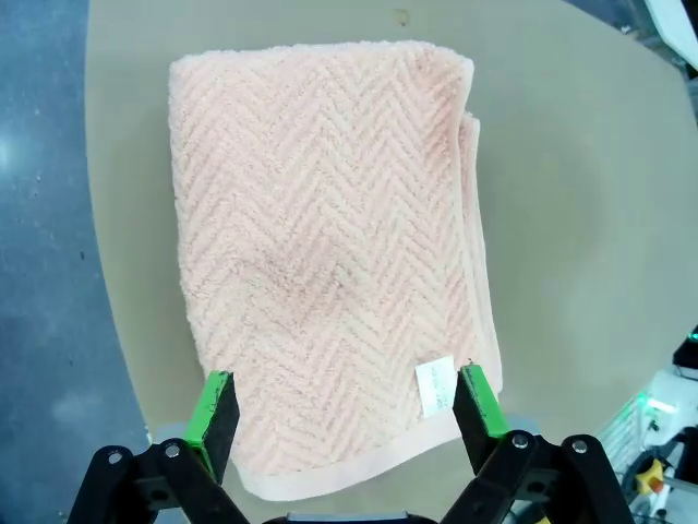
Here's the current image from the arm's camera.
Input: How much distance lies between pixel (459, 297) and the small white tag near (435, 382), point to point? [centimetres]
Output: Close to 5.9 centimetres.
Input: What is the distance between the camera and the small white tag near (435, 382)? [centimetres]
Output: About 25.2 centimetres.
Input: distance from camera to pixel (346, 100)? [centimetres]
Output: That's 21.3 centimetres.
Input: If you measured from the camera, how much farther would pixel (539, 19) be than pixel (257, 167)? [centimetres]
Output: Depth difference is 18.4 centimetres.
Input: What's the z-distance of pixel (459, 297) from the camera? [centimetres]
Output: That's 25.5 centimetres.
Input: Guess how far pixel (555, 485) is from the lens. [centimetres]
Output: Depth: 8.8 centimetres.
